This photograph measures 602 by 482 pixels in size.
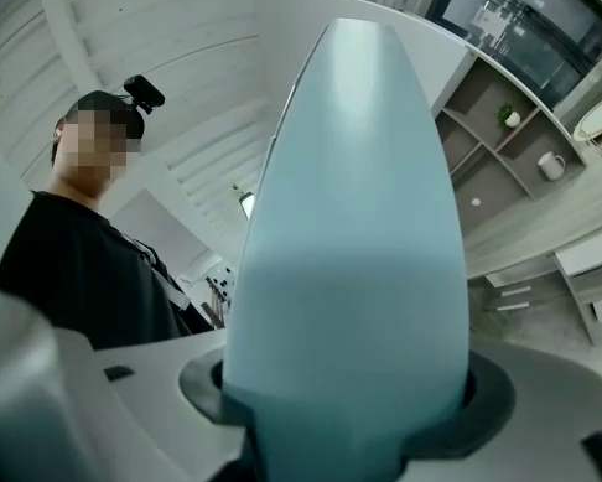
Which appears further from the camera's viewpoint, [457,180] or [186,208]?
[186,208]

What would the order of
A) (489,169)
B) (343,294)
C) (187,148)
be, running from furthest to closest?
(187,148), (489,169), (343,294)

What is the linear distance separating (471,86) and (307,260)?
3.247ft

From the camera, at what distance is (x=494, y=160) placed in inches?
20.91

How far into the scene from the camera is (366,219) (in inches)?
2.51

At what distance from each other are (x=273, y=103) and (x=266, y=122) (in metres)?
0.325

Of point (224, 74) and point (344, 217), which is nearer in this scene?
point (344, 217)

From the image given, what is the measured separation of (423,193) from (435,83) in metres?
0.902

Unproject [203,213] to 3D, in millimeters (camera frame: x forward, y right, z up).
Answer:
(2502, -1347, 358)

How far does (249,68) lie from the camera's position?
1342 millimetres

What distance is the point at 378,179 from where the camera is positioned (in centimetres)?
6.6

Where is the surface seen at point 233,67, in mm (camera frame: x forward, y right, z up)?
(1253, -659, 1473)

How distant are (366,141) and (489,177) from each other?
1060 millimetres

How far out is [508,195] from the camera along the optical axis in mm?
555

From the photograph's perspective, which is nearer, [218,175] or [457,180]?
[457,180]

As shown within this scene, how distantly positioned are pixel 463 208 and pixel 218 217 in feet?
9.729

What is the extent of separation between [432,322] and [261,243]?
67 millimetres

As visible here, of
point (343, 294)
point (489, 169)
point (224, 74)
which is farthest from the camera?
point (224, 74)

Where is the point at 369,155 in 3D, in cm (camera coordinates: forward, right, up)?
(6.9, 2.8, 3.6)

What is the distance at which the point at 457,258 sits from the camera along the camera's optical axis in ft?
0.180

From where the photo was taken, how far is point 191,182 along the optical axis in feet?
6.520

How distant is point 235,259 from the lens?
393.2 centimetres

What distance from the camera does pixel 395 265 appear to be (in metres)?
0.059
